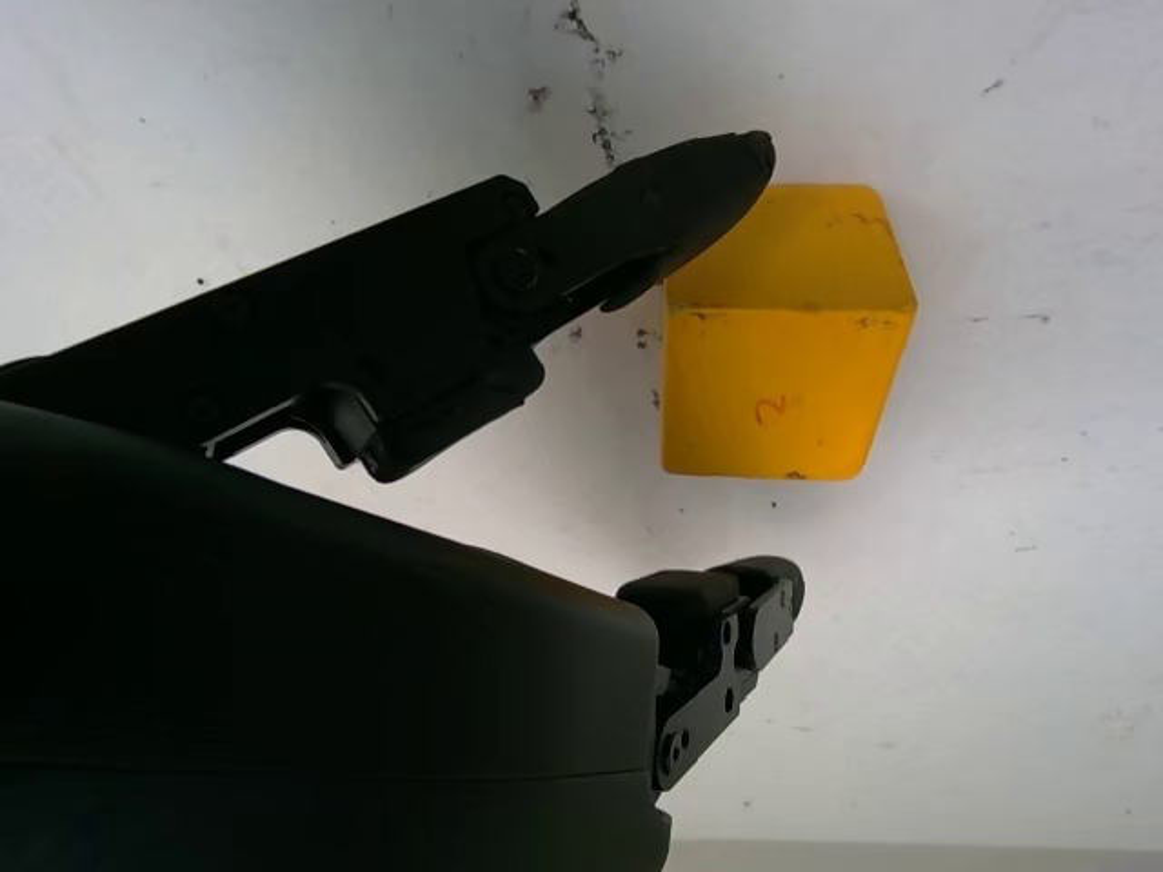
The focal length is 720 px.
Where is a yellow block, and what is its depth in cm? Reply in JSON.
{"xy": [785, 331], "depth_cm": 13.6}
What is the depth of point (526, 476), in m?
0.254
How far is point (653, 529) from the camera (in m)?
0.271
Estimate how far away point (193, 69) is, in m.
0.156
